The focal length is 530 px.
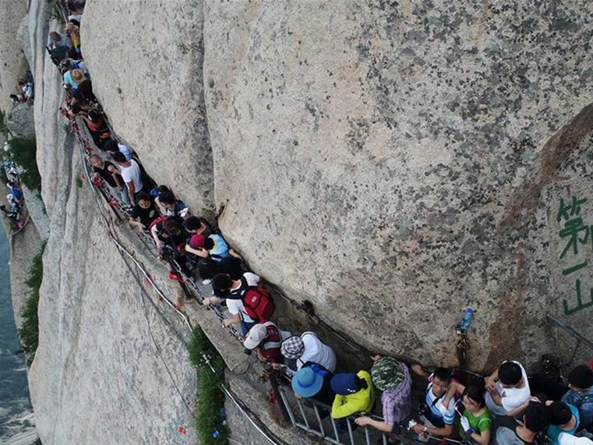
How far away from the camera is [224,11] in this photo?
651 centimetres

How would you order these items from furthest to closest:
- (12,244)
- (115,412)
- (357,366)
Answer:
(12,244) > (115,412) > (357,366)

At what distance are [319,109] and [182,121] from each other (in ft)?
10.0

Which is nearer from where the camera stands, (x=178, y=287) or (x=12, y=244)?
(x=178, y=287)

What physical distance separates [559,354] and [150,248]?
6.24 m

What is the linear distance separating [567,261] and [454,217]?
1.35 metres

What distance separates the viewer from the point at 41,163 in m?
14.3

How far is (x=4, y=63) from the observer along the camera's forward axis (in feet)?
60.2

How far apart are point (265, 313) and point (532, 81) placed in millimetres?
3704

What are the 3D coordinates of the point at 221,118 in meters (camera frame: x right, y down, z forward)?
(-0.94, -1.31, 6.77)

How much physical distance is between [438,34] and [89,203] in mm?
8567

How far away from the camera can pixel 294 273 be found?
5979 millimetres

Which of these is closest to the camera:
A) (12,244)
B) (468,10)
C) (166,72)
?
(468,10)

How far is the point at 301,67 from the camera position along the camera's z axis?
542cm

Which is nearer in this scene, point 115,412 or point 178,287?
point 178,287

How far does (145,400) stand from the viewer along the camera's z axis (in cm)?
872

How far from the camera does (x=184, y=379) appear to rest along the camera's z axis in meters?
7.76

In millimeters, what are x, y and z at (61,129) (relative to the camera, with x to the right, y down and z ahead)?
(-5451, -2154, 12720)

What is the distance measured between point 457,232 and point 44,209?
16.0m

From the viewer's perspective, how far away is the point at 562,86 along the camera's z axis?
445cm

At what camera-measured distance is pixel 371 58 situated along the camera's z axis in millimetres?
4844

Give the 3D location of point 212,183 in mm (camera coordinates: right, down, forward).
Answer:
(-1205, -561, 7761)

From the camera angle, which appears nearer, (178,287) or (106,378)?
(178,287)
